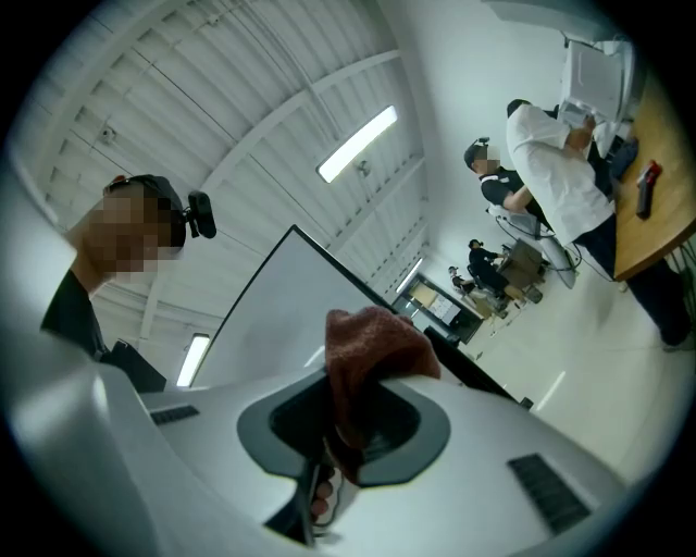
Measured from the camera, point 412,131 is 192 centimetres away.
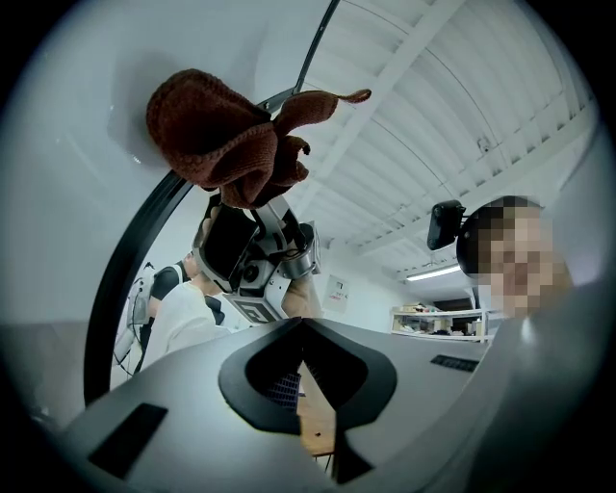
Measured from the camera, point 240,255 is 17 centimetres away.
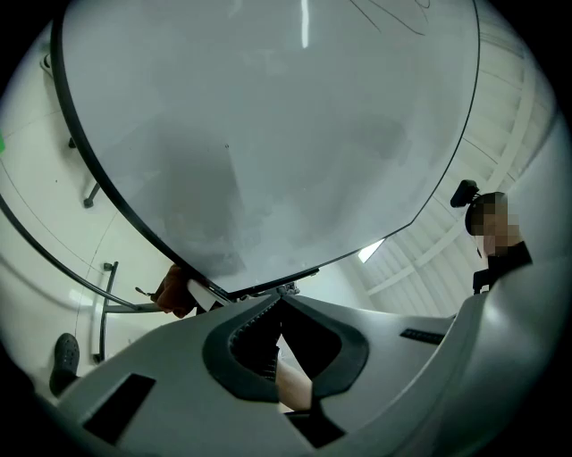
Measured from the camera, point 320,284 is 255 centimetres away.
